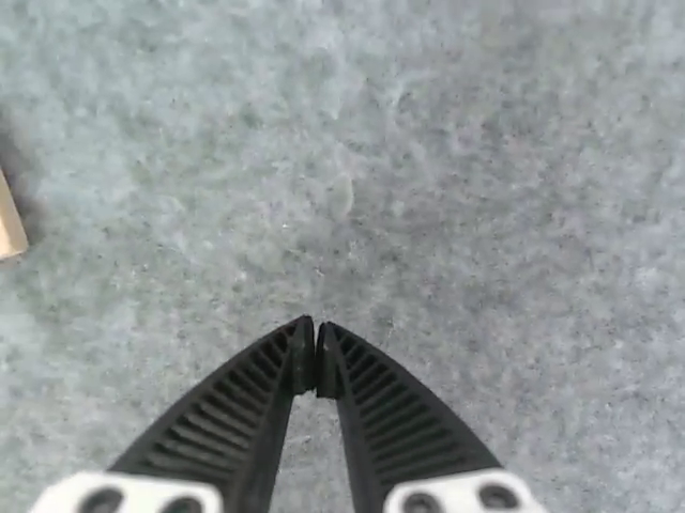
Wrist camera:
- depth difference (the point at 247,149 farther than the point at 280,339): 2.2 centimetres
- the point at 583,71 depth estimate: 15.4 centimetres
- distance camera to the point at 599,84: 15.5 centimetres
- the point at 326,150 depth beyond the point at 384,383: 4.1 centimetres
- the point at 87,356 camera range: 14.5 centimetres
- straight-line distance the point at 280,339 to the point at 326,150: 6.0 centimetres
